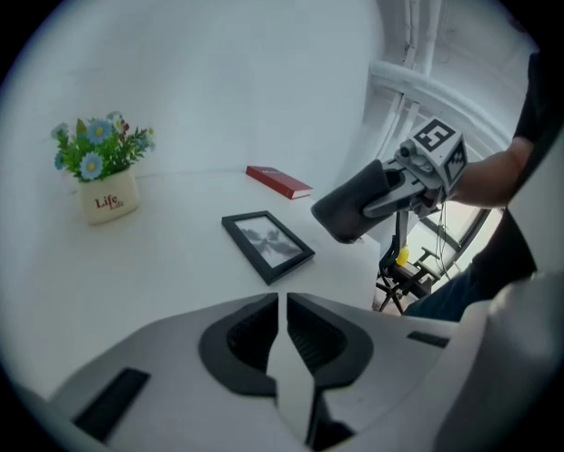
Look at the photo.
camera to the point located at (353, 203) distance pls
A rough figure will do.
The range from the camera to the point located at (353, 203) is 19 cm.
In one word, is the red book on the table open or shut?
Shut
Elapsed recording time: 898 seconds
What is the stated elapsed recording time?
The stated elapsed recording time is 898 seconds.
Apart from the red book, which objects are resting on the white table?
Potted blue flowers and a black picture frame
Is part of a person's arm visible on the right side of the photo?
Yes, part of a person's arm is visible on the right side.
